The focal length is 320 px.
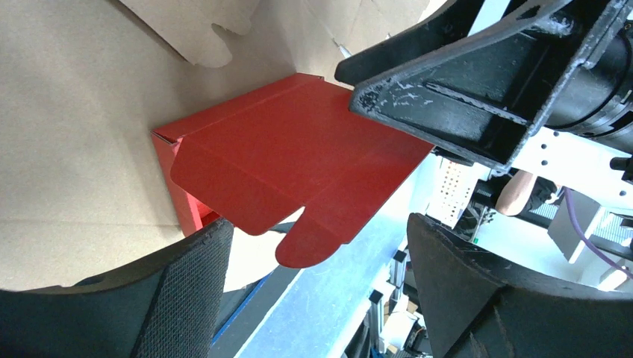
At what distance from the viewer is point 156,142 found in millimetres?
176

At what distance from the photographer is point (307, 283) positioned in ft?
1.398

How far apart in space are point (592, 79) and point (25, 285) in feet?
0.983

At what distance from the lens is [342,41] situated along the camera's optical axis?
293mm

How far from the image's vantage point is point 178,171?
161mm

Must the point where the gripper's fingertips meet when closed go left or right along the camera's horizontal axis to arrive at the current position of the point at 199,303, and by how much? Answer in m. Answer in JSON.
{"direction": "left", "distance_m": 0.040}

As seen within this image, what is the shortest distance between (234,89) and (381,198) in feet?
0.420

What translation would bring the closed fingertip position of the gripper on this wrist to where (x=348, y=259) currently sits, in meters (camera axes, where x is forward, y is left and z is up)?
(0.379, -0.043, -0.113)

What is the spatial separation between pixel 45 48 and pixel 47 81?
0.013m

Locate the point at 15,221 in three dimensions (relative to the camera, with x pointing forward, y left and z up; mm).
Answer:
(140, 134, -18)

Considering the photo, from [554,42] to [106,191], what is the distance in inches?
8.81

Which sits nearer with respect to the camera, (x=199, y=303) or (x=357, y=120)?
(x=199, y=303)

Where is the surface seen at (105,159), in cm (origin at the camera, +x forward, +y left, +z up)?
(16.1, 10.9, 1.0)

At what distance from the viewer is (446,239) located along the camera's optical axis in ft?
0.363

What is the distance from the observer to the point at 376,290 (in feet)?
2.502

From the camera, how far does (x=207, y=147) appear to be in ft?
0.534

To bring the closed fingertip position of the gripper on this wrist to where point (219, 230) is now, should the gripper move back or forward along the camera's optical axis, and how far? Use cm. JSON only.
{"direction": "back", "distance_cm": 2.4}

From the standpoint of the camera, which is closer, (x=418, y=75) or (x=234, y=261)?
(x=418, y=75)

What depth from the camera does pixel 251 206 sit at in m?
0.141

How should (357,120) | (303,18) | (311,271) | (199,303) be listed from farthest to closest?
(311,271) → (303,18) → (357,120) → (199,303)

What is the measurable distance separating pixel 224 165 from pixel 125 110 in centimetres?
5.9

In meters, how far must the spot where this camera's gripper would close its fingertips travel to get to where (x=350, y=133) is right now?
0.059

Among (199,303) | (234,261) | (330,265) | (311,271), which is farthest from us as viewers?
(330,265)

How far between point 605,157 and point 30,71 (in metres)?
0.488

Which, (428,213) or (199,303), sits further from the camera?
(428,213)

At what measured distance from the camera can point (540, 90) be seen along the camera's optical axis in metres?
0.138

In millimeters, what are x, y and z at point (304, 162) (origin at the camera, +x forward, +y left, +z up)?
(159, 9, 8)
